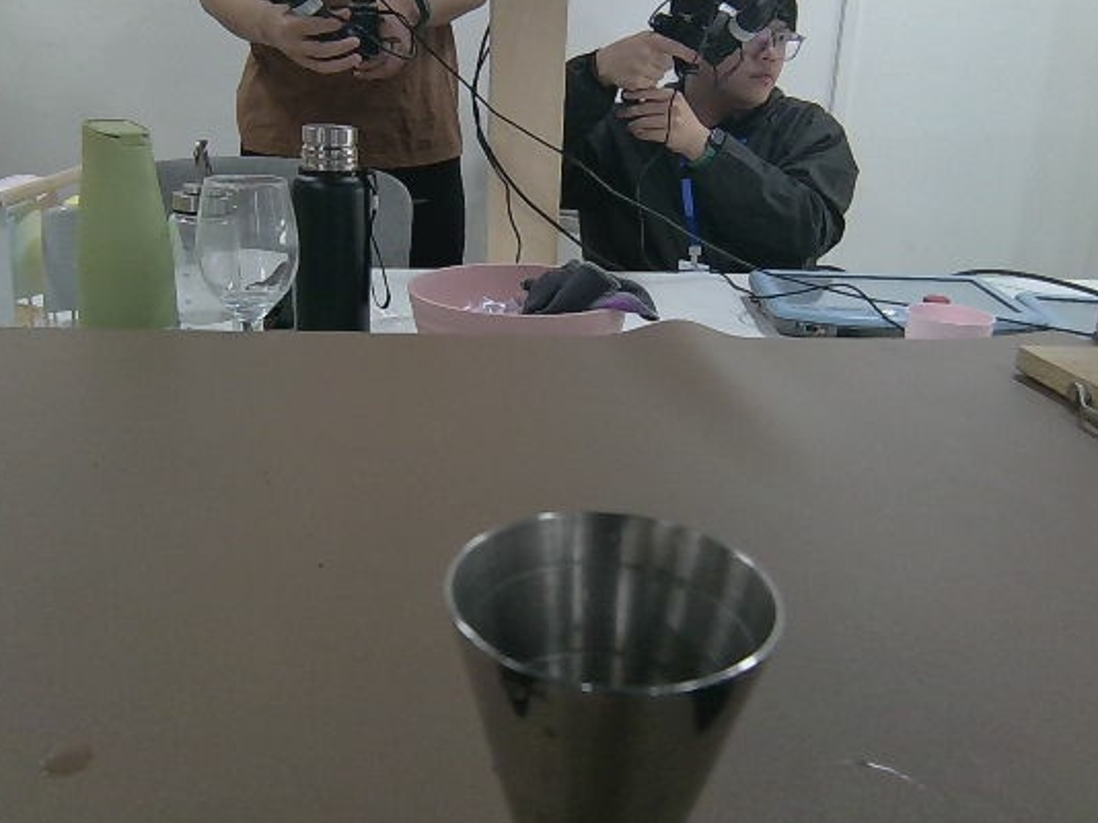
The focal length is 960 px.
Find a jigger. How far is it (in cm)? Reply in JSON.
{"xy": [619, 632], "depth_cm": 15.5}
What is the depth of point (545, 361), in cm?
61.9
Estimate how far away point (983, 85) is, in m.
2.625
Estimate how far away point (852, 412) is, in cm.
54.8
